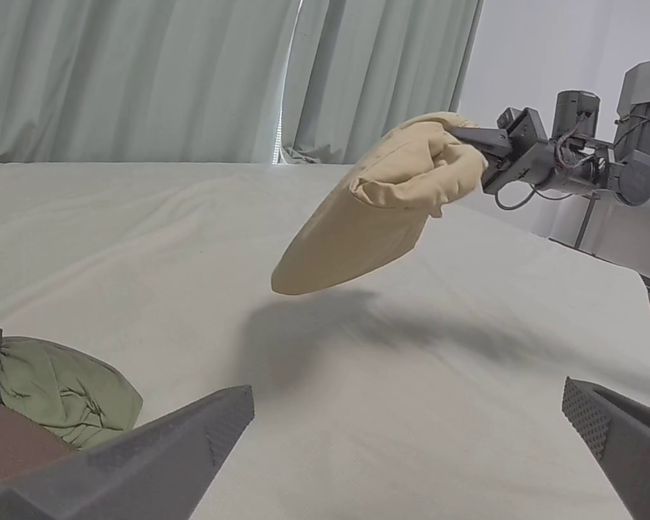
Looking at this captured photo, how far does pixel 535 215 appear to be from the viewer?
1.937 m

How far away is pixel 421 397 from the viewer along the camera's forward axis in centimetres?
35.9

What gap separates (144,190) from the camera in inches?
32.15

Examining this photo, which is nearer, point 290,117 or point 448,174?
point 448,174

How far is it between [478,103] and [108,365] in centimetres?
235.3

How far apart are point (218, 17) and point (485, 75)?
5.711 ft

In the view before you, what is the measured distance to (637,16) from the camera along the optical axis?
1408mm

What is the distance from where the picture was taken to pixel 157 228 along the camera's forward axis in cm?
62.9

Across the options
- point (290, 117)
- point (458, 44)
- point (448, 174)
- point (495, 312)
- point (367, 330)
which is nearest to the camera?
point (448, 174)

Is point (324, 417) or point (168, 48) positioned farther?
point (168, 48)

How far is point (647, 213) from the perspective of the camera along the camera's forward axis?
5.690 feet

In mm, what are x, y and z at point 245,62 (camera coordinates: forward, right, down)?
(1152, -331, -729)

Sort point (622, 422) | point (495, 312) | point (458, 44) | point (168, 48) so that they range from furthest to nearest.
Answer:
point (458, 44) → point (168, 48) → point (495, 312) → point (622, 422)

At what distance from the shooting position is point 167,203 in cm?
75.7

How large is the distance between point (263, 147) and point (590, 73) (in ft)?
7.328

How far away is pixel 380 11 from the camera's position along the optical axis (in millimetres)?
1343

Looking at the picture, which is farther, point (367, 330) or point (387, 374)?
point (367, 330)

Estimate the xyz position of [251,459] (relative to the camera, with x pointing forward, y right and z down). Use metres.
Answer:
(0.272, -0.069, 0.170)

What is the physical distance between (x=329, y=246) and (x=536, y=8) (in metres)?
2.438

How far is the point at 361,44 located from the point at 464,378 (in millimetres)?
1533

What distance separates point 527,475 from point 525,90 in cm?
224.5

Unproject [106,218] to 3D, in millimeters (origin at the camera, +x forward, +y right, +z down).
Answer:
(624, -437, -72)

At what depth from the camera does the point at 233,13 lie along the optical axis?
3.339 feet
